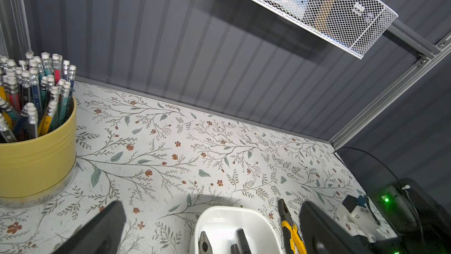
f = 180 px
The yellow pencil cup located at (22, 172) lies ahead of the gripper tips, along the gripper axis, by 4 in.
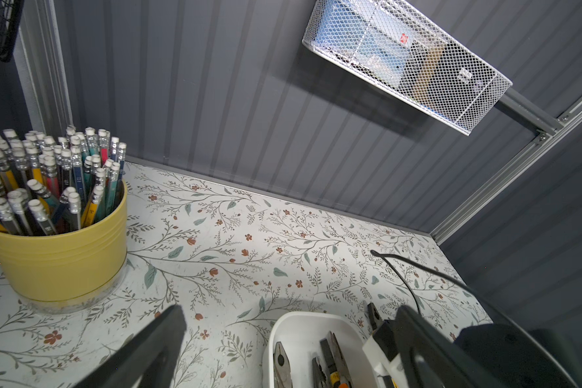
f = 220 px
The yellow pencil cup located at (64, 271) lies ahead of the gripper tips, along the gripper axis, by 4 in.
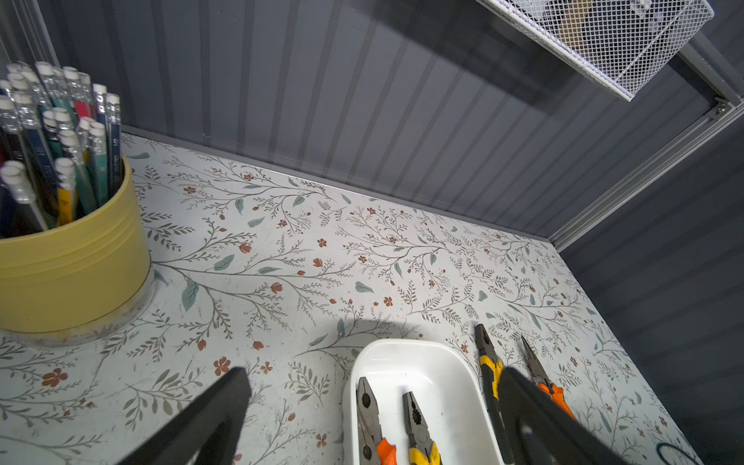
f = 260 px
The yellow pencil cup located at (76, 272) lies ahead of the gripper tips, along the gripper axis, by 4 in.
